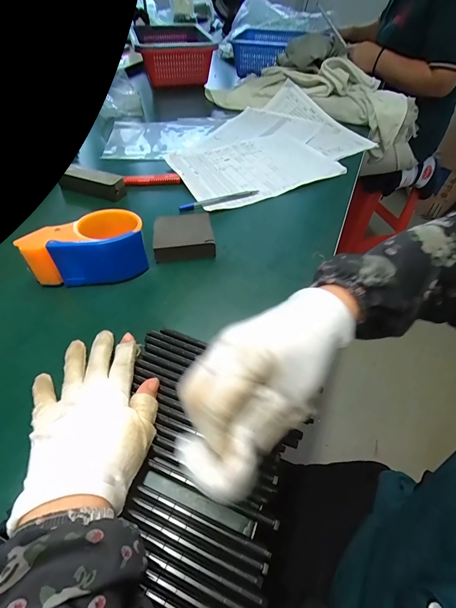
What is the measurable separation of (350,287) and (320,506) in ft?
1.156

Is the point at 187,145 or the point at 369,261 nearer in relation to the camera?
the point at 369,261

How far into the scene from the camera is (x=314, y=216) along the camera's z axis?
0.462 metres

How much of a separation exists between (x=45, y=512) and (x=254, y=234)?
37.7 cm

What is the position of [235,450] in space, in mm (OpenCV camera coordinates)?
(4, 82, 166)

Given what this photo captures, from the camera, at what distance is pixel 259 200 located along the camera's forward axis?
505 mm

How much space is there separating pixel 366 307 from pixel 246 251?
23.7cm

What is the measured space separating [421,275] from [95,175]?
1.598 feet

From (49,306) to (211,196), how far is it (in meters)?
0.308

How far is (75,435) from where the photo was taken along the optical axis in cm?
21.9

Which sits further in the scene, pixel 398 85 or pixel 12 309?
pixel 398 85

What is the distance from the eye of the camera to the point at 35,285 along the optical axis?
36.7cm

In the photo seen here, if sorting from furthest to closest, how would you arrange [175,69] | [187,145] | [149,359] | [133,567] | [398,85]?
[398,85] → [175,69] → [187,145] → [149,359] → [133,567]

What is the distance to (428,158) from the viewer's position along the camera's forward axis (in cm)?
126.8

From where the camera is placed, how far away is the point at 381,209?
162.4cm

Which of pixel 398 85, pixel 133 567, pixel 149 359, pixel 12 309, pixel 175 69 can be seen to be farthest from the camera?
pixel 398 85

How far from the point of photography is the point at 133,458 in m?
0.216

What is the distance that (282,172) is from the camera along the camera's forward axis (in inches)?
22.03

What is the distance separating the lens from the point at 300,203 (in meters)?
0.490

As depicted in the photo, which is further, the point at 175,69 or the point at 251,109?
the point at 175,69

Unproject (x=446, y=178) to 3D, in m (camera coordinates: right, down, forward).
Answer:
(1.335, -0.768, 1.798)

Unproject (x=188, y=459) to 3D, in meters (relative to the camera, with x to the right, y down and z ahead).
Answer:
(-0.024, 0.095, 0.180)

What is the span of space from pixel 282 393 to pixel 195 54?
1.027m
